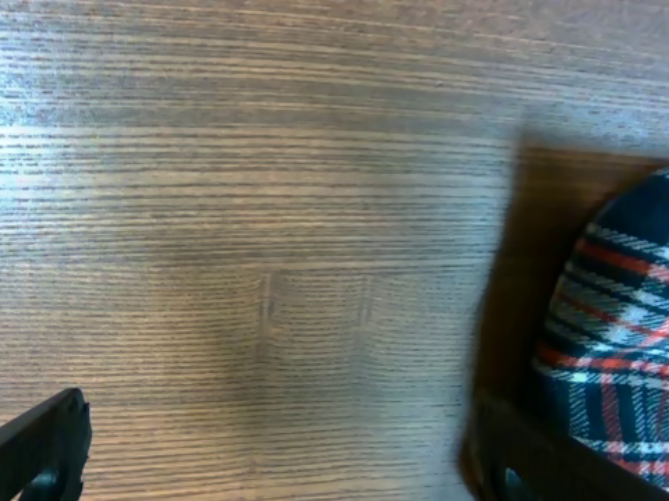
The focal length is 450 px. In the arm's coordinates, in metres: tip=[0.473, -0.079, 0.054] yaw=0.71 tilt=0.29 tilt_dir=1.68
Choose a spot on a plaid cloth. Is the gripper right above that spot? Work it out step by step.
Plaid cloth: at (632, 352)
Going straight down, the gripper lands at: (250, 310)
Offset right in the image ≈ 0.134 m
Offset up in the image ≈ -0.013 m
Image right, in the arm's axes = (cos(yaw), sin(yaw)) = (cos(0.71), sin(0.71)) = (0.758, 0.652)
Image up, in the arm's axes = (-sin(yaw), cos(yaw)) = (-0.652, 0.758)
Move = offset right * image right + offset up * image up = 0.134 * (0.758, 0.652) + (-0.013) * (-0.652, 0.758) = (0.110, 0.078) m
Goal = tip + move = (0.473, -0.079) + (0.110, 0.078) = (0.583, -0.001) m
Distance to move = sqrt(0.110^2 + 0.078^2) = 0.135 m
Lined up (within 0.02 m)? 0.135 >= 0.02, so no
